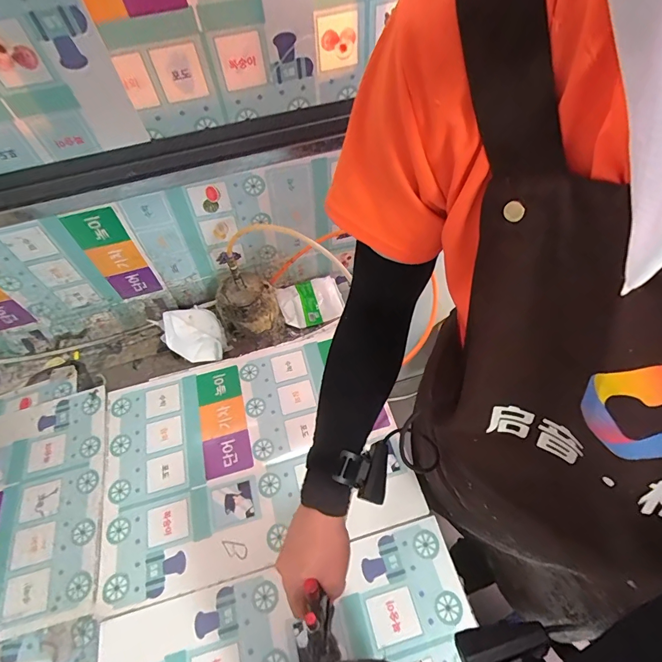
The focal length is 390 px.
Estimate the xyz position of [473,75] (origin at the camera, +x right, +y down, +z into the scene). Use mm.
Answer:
(79, -142, 216)

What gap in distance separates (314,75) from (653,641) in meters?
0.736

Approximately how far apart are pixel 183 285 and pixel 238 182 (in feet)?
0.896

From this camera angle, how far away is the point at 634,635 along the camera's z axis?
275mm

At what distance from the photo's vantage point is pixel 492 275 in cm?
26.6

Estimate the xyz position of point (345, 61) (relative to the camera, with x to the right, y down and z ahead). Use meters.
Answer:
(0.022, -0.417, 0.600)

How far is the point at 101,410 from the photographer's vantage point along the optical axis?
77.2 centimetres

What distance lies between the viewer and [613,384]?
250 mm

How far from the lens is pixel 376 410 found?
1.540 feet

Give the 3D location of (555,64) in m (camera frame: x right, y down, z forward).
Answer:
(0.113, -0.135, 0.196)

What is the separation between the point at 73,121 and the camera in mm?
542

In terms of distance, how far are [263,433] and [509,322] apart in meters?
0.555

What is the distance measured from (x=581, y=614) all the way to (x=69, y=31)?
3.294ft

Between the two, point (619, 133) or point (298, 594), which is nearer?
point (619, 133)

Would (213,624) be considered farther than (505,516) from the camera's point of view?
Yes

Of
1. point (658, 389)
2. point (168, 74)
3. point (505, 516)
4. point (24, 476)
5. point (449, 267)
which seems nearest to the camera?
point (658, 389)

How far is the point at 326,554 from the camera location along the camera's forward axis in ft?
1.370

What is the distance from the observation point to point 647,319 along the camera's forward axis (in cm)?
22.3

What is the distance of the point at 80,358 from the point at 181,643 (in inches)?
23.30

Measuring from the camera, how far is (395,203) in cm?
30.4

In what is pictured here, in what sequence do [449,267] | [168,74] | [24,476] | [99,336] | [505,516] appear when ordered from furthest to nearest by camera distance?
1. [99,336]
2. [24,476]
3. [168,74]
4. [505,516]
5. [449,267]

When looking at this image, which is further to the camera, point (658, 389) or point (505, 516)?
point (505, 516)

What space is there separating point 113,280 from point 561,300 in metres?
0.798
